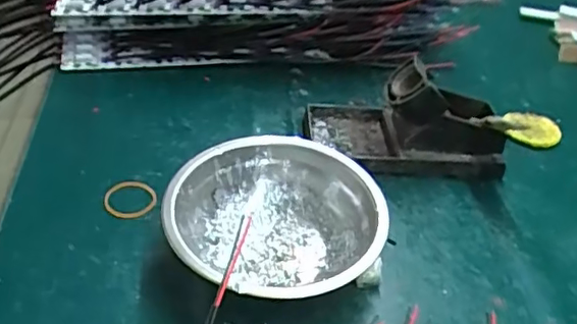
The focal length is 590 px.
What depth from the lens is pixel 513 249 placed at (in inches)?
15.31

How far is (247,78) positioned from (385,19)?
5.80 inches

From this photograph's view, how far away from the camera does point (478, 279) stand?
365 millimetres

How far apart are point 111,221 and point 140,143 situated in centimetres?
7.8

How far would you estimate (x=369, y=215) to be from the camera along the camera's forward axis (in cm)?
35.1

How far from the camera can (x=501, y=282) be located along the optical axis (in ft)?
1.20

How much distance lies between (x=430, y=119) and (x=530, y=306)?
0.14 m

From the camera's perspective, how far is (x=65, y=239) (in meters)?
0.36

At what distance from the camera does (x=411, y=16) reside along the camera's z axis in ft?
1.87

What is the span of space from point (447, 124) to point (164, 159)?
207mm

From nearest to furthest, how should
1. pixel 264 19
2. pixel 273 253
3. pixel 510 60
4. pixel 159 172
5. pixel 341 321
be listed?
pixel 341 321
pixel 273 253
pixel 159 172
pixel 264 19
pixel 510 60

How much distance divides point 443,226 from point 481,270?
0.04m

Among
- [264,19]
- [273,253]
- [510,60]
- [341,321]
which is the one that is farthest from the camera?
[510,60]

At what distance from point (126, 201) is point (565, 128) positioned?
1.192ft

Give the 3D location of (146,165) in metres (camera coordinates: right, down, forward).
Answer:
(-0.100, 0.003, 0.415)

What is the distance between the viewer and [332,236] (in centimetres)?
37.4

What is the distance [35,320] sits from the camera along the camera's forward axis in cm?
31.4

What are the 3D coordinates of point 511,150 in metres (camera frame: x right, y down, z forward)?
(0.178, -0.009, 0.470)

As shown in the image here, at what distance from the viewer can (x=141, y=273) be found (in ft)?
1.12

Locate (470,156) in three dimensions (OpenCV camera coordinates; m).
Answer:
(0.137, -0.004, 0.443)

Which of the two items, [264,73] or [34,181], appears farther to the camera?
[264,73]

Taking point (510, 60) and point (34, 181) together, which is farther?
point (510, 60)
